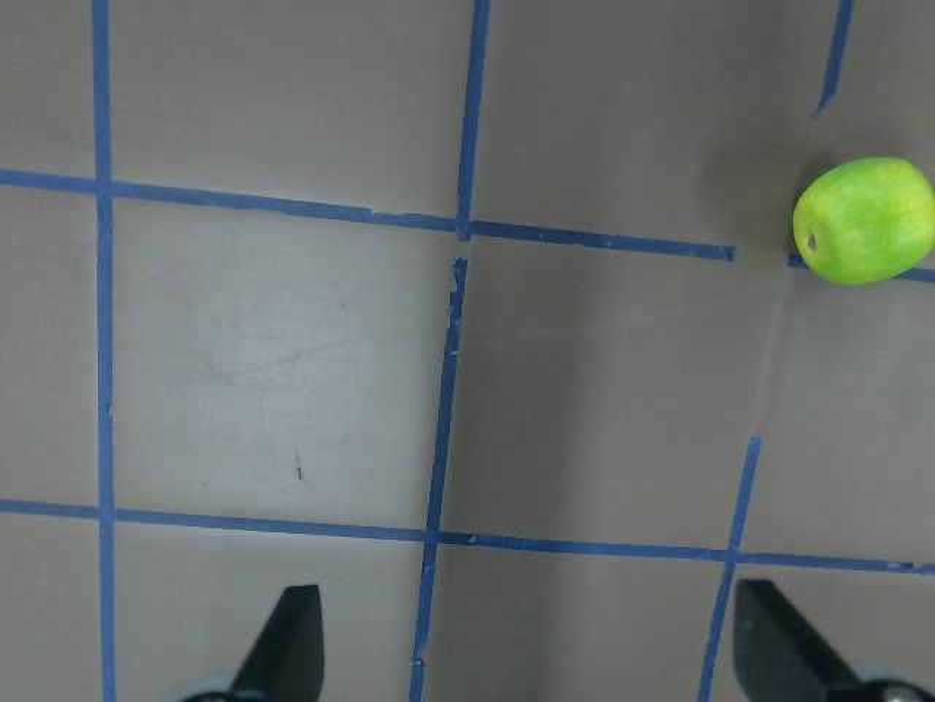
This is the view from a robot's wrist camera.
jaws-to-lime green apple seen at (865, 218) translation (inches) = right 9, up 4 and forward 11
